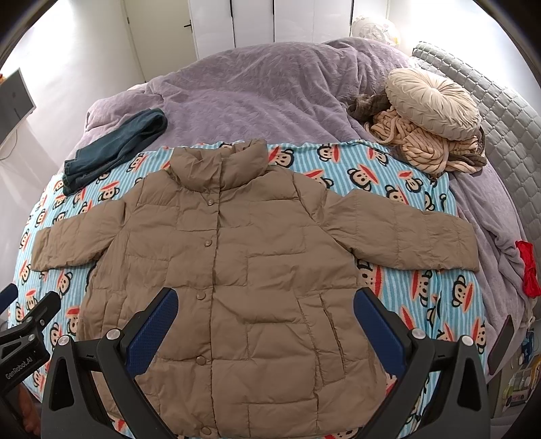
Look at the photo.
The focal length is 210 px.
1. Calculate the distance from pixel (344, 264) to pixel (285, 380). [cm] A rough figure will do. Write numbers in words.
twenty-one centimetres
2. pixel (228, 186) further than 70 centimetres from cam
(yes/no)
no
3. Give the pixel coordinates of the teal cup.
can't see any teal cup
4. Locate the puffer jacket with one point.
(237, 270)
